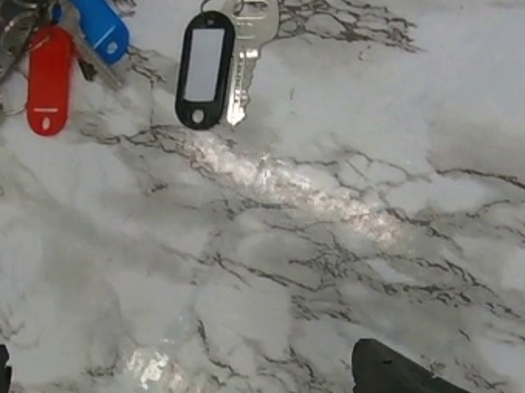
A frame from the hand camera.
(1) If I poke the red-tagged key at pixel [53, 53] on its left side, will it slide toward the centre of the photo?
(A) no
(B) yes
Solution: (B) yes
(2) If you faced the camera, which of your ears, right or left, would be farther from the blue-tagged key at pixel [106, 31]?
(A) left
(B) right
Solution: (A) left
